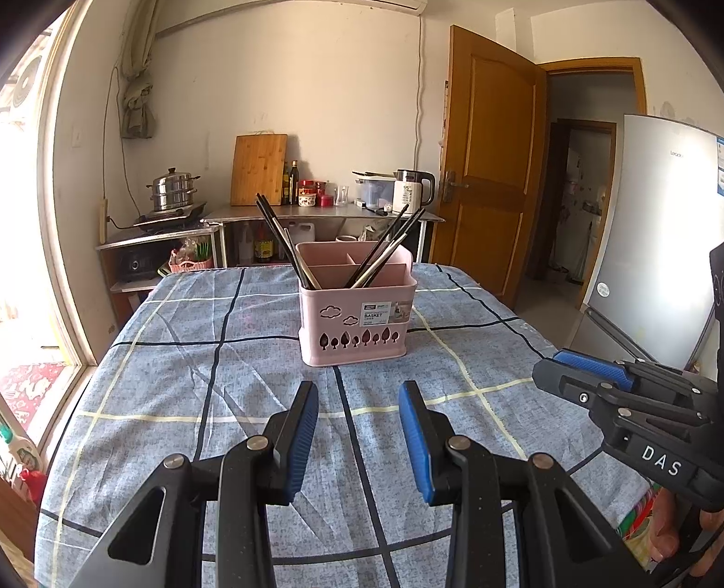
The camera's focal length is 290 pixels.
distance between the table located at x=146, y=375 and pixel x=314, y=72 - 1.8 metres
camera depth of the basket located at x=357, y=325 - 0.4 metres
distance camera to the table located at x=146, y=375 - 0.3 metres
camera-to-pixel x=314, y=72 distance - 1.3 metres
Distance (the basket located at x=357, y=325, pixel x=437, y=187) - 1.7 metres
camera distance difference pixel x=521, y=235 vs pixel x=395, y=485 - 1.5 metres
